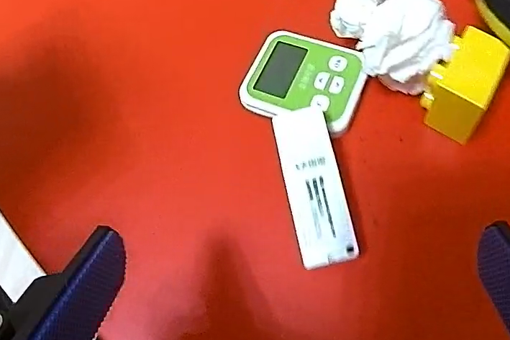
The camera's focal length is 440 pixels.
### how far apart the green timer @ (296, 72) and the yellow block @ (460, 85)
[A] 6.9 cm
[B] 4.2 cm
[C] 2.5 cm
[A] 6.9 cm

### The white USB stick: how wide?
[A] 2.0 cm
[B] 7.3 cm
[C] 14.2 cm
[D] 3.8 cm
[A] 2.0 cm

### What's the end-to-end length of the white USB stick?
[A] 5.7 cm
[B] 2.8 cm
[A] 5.7 cm

